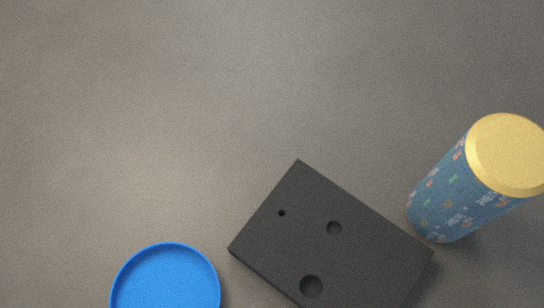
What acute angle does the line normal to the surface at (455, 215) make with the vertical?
90°
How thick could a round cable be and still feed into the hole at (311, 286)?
0.7 inches
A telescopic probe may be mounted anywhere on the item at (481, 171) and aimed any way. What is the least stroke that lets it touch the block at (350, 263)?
0.4 inches
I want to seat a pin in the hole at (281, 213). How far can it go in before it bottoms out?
0.4 inches
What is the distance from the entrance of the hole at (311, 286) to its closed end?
0.4 inches
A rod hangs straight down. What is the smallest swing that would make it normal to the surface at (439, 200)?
90°
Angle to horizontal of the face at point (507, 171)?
0°
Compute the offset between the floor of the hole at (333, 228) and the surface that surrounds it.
0.2 inches
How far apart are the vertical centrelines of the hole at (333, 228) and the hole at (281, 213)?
1.7 inches
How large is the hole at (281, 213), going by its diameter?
0.2 inches
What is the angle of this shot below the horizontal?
68°
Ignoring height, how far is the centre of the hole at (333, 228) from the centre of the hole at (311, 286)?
1.9 inches
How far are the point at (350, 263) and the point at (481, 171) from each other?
5.1 inches
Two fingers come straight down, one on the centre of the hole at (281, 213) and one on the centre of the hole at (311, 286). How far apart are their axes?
2.4 inches
